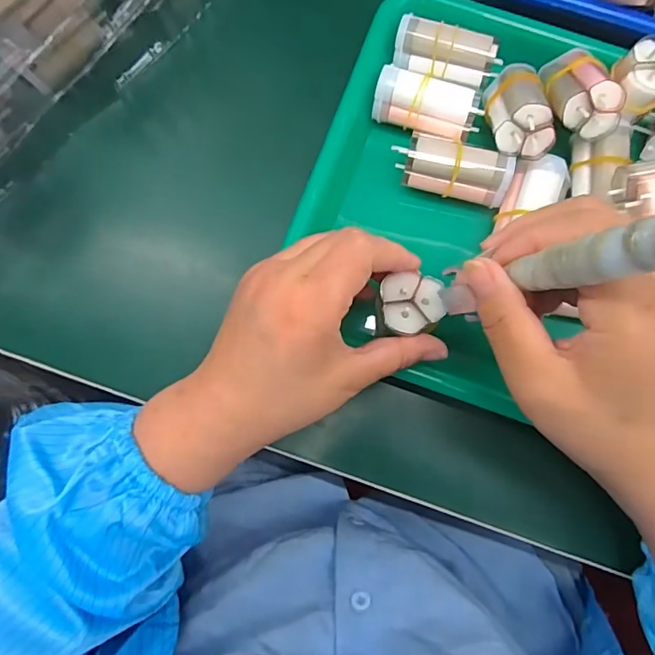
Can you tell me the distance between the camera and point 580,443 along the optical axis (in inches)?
7.97

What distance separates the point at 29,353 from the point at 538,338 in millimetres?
324

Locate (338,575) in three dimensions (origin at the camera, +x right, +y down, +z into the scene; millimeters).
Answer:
(10, 163, 346)

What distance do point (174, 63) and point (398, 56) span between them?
0.535ft

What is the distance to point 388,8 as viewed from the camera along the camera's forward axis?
31.1 centimetres

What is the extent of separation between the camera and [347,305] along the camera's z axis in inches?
9.16

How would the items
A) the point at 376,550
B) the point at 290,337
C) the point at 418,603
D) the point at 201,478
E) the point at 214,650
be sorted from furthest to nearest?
the point at 376,550
the point at 418,603
the point at 214,650
the point at 201,478
the point at 290,337

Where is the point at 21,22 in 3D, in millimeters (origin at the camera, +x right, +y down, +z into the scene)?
(-179, -181, 296)

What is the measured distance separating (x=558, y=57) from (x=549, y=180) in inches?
3.44

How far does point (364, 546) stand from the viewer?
1.195 feet

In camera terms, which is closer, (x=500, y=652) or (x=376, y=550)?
(x=500, y=652)

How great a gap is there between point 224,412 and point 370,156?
187 mm

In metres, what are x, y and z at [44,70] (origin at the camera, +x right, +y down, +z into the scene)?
(-0.185, -0.171, 0.333)

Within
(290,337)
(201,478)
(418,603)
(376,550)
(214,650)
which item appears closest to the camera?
(290,337)

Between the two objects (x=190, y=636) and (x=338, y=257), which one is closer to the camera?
(x=338, y=257)

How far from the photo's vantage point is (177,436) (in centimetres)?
25.9

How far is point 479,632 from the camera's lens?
0.298 metres

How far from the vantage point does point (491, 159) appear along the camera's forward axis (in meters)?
0.289

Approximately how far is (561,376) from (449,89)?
0.653 feet

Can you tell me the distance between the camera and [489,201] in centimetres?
30.2

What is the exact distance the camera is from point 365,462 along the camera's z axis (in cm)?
30.2

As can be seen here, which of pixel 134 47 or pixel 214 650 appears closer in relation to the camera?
pixel 214 650

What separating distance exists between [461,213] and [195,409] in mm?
198
